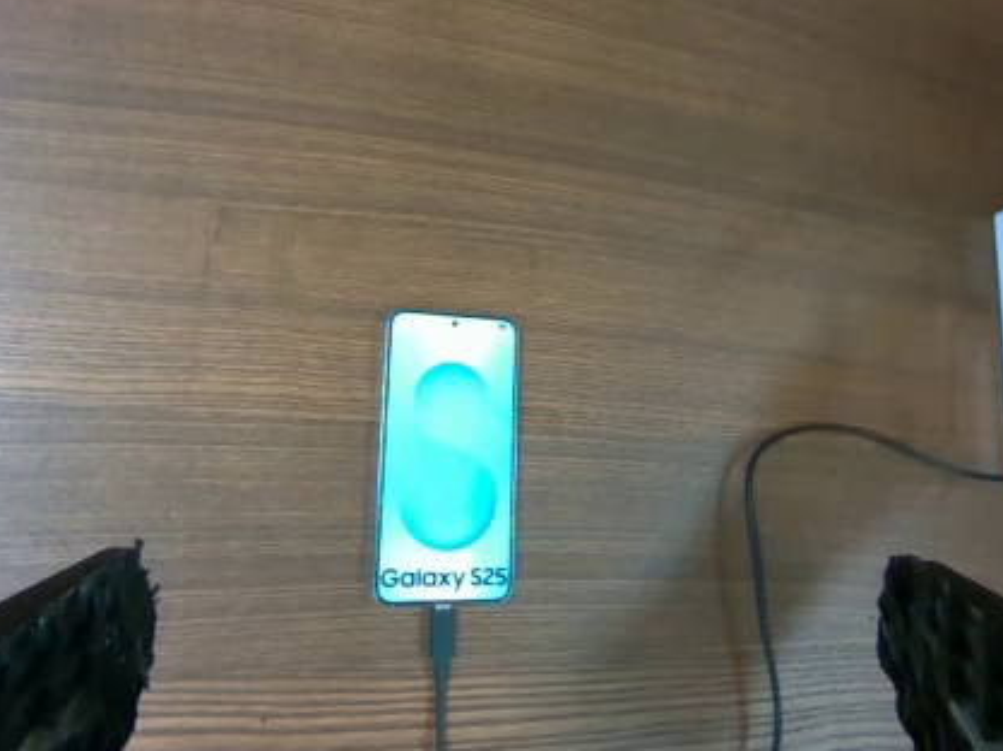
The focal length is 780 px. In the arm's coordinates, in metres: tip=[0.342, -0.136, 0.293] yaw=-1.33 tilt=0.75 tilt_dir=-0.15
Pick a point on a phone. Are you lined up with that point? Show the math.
Phone: pixel (446, 513)
Where the gripper would land if it went straight down: (316, 519)
Error right in the image ≈ 0.064 m
Error up in the image ≈ 0.003 m
Image right, in the arm's axes = (cos(yaw), sin(yaw)) = (cos(-1.33), sin(-1.33)) = (0.238, -0.971)
Image up, in the arm's axes = (-sin(yaw), cos(yaw)) = (0.971, 0.238)
Move = error right × image right + error up × image up = 0.064 × (0.238, -0.971) + 0.003 × (0.971, 0.238) = (0.018, -0.061) m
New position = tip + move = (0.342, -0.136) + (0.018, -0.061) = (0.360, -0.197) m
Length of the move = √(0.018² + (-0.061)²) = 0.064 m
Lined up (within 0.02 m)? 0.064 ≥ 0.02, so no
